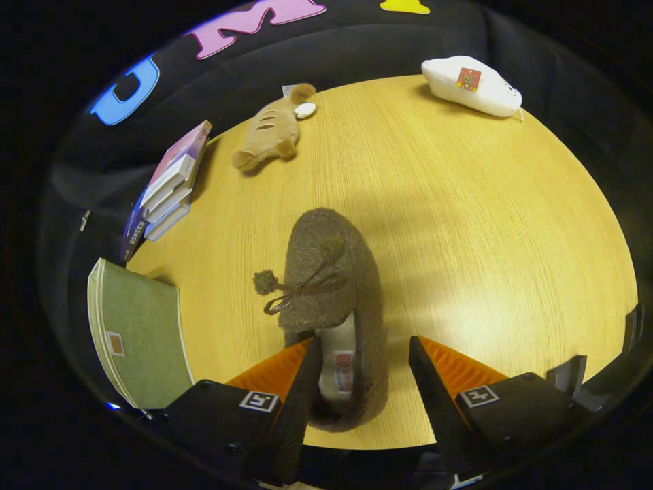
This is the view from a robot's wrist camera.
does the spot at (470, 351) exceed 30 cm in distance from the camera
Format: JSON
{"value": false}
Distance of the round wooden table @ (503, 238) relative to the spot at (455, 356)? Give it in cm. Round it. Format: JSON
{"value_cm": 16}
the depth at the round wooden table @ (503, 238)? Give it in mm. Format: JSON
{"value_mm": 176}
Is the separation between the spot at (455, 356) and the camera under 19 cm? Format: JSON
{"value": true}
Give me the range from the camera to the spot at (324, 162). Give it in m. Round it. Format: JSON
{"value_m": 0.32}
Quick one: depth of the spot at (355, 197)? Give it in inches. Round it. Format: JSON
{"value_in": 10}
